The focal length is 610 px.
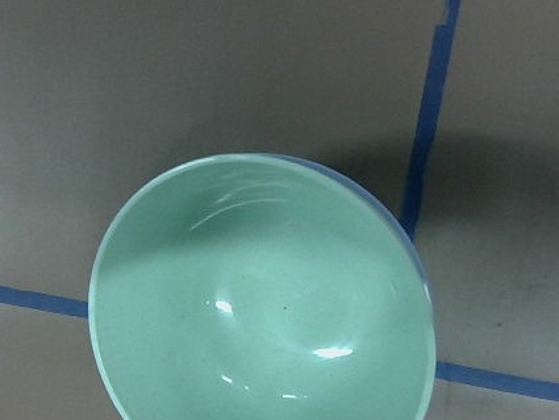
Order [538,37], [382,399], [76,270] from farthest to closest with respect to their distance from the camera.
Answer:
1. [76,270]
2. [538,37]
3. [382,399]

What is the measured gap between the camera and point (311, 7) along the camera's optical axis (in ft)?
1.026

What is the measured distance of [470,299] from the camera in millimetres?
316

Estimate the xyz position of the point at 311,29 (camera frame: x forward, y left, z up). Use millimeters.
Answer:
(314, -16, 90)

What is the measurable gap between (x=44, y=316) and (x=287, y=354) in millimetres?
142

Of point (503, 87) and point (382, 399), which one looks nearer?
point (382, 399)

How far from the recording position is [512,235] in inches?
12.18

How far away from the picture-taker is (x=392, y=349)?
27.9 cm

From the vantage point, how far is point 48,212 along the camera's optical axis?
0.343 m

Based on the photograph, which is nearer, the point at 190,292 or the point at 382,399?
the point at 382,399

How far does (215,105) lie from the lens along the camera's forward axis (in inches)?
12.77

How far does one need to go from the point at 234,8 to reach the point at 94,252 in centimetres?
15.0

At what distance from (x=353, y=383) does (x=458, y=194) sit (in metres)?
0.110

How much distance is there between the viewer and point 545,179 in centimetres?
30.5

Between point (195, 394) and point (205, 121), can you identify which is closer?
point (195, 394)

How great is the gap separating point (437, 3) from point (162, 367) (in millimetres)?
224

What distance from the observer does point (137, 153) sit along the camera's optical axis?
333 mm

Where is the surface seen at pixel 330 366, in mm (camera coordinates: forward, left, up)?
(310, -26, -81)

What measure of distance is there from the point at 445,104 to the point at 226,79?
11.2 centimetres

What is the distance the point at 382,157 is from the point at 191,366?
0.475ft

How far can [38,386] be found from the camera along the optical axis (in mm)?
354

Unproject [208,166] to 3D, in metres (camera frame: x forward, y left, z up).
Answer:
(0.252, 0.029, 0.018)

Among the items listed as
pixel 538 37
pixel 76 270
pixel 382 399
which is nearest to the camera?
pixel 382 399
